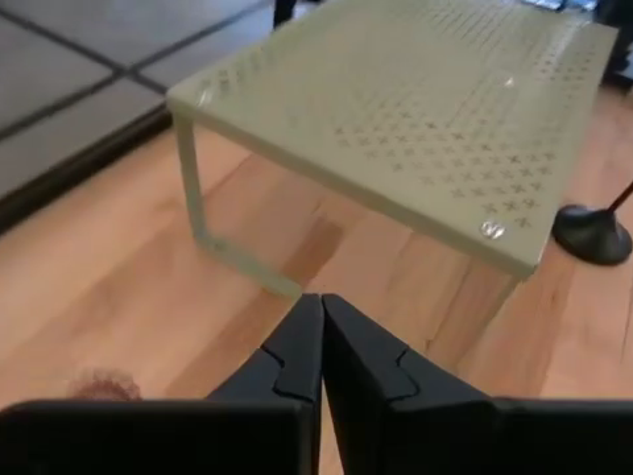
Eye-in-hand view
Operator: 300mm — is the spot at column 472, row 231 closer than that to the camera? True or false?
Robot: true
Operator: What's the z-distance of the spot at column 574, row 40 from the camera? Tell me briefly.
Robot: Looks like 376mm.
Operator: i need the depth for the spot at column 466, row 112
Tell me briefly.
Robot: The depth is 278mm.
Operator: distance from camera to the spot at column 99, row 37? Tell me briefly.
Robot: I'd say 2140mm.
